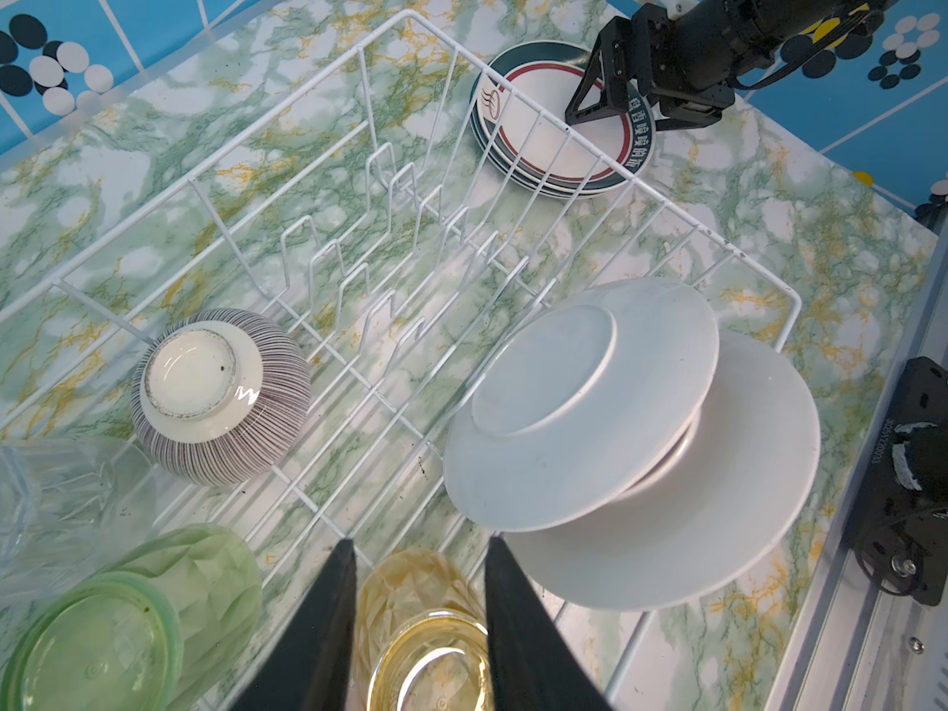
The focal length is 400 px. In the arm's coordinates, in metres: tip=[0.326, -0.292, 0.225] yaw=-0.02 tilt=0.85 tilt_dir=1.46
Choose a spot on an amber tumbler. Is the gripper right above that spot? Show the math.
Amber tumbler: pixel (425, 615)
Going straight down, the gripper lands at: (386, 518)
Gap right in the image ≈ 0.015 m
Gap up in the image ≈ -0.034 m
Image right, in the arm's axes = (cos(yaw), sin(yaw)) = (cos(-0.02), sin(-0.02)) = (1.000, -0.020)
Image up, in the arm's axes = (-sin(yaw), cos(yaw)) = (0.020, 1.000)
Move = gap right × image right + gap up × image up = 0.015 × (1.000, -0.020) + (-0.034) × (0.020, 1.000) = (0.014, -0.034) m
Goal = tip + move = (0.326, -0.292) + (0.014, -0.034) = (0.340, -0.326) m
Length of the move = √(0.014² + (-0.034)²) = 0.037 m
Lined up (within 0.02 m)? 0.037 ≥ 0.02, so no
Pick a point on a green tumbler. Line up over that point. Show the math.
Green tumbler: pixel (169, 603)
Going straight down, the gripper lands at: (386, 518)
Gap right in the image ≈ -0.098 m
Gap up in the image ≈ -0.026 m
Image right, in the arm's axes = (cos(yaw), sin(yaw)) = (cos(-0.02), sin(-0.02)) = (1.000, -0.020)
Image up, in the arm's axes = (-sin(yaw), cos(yaw)) = (0.020, 1.000)
Move = gap right × image right + gap up × image up = -0.098 × (1.000, -0.020) + (-0.026) × (0.020, 1.000) = (-0.099, -0.024) m
Goal = tip + move = (0.326, -0.292) + (-0.099, -0.024) = (0.227, -0.316) m
Length of the move = √((-0.099)² + (-0.024)²) = 0.102 m
Lined up before the move (within 0.02 m)? 0.102 ≥ 0.02, so no
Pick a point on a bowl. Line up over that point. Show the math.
Bowl: pixel (220, 394)
Going straight down, the gripper lands at: (386, 518)
Gap right in the image ≈ -0.098 m
Gap up in the image ≈ 0.065 m
Image right, in the arm's axes = (cos(yaw), sin(yaw)) = (cos(-0.02), sin(-0.02)) = (1.000, -0.020)
Image up, in the arm's axes = (-sin(yaw), cos(yaw)) = (0.020, 1.000)
Move = gap right × image right + gap up × image up = -0.098 × (1.000, -0.020) + 0.065 × (0.020, 1.000) = (-0.097, 0.067) m
Goal = tip + move = (0.326, -0.292) + (-0.097, 0.067) = (0.229, -0.225) m
Length of the move = √((-0.097)² + 0.067²) = 0.118 m
Lined up before the move (within 0.02 m)? 0.118 ≥ 0.02, so no
